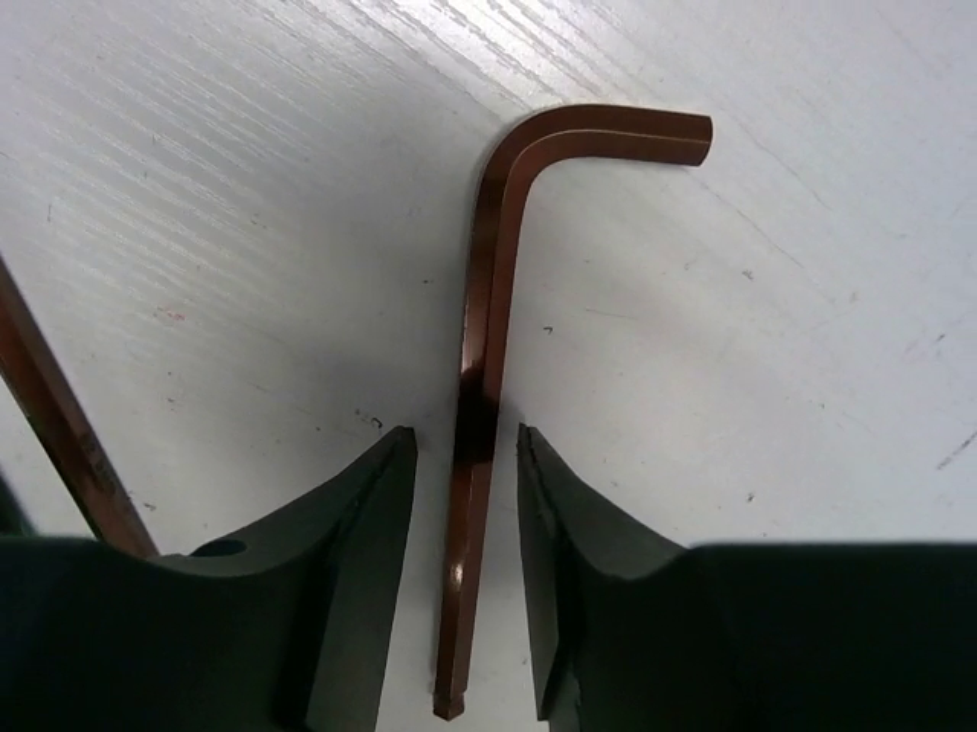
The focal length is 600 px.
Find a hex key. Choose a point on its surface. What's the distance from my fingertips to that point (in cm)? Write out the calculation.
Where the fingertips would meet: at (463, 441), depth: about 14.9 cm
Hex key: at (32, 372), depth: about 12.4 cm
Forward = object depth - fingertip depth = 12.4 - 14.9 = -2.5 cm
Right of the fingertips: about -9.0 cm
Down from the fingertips: about -1.7 cm
Total distance = sqrt(forward^2 + right^2 + down^2) = sqrt((-2.5)^2 + (-9.0)^2 + (-1.7)^2) = 9.5 cm
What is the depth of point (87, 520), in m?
0.14
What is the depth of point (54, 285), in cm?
12.2
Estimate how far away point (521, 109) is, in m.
0.12
